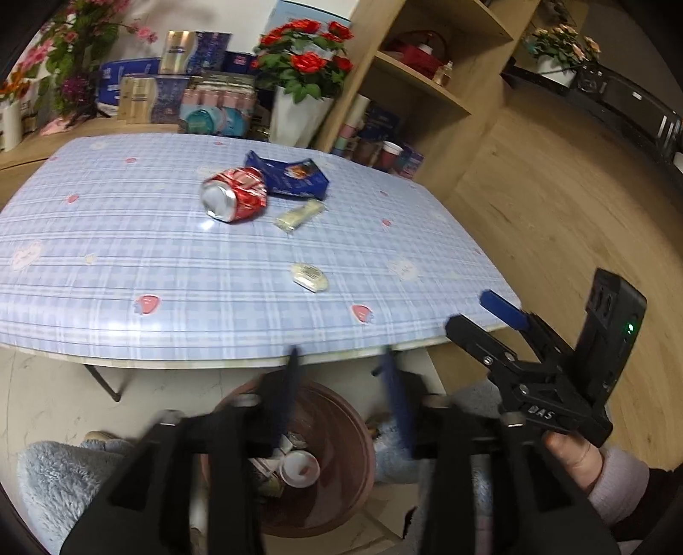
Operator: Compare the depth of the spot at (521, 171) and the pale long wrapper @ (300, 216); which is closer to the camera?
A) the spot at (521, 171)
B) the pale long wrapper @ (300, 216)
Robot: B
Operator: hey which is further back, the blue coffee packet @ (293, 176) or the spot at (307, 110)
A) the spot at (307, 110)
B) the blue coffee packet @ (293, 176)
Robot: A
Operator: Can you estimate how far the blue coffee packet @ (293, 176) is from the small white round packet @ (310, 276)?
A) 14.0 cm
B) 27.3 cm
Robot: B
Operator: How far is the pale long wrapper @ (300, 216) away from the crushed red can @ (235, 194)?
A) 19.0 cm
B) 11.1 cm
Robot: B
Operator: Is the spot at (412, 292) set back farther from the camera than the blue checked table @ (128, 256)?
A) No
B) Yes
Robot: B
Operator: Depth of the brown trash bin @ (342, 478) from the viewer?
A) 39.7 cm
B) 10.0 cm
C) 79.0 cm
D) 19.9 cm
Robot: A
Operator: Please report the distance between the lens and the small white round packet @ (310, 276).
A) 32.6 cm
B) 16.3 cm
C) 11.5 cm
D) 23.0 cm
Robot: A
